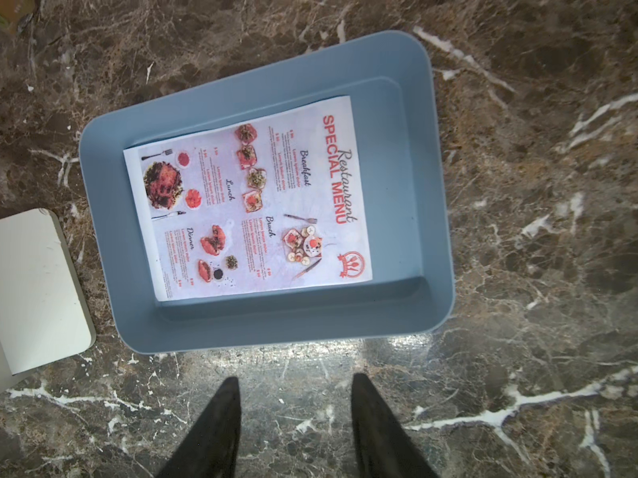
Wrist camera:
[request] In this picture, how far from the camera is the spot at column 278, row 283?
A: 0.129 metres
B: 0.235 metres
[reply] B
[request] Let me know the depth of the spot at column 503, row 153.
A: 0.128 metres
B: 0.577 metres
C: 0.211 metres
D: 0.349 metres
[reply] C
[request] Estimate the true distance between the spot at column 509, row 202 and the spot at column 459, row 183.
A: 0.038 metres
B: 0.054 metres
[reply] A
